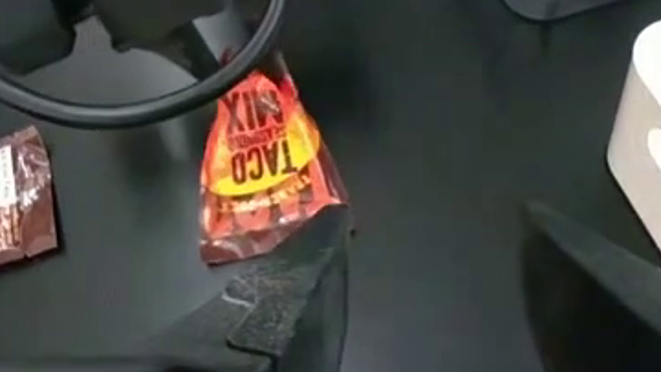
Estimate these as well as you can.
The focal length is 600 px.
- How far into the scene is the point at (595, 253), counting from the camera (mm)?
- 81 millimeters
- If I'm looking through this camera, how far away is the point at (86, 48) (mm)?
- 393 millimeters
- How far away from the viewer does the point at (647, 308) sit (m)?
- 0.066 meters
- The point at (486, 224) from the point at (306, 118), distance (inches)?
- 4.5 inches
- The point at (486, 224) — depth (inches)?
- 11.9 inches
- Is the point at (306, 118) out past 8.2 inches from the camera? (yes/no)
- yes
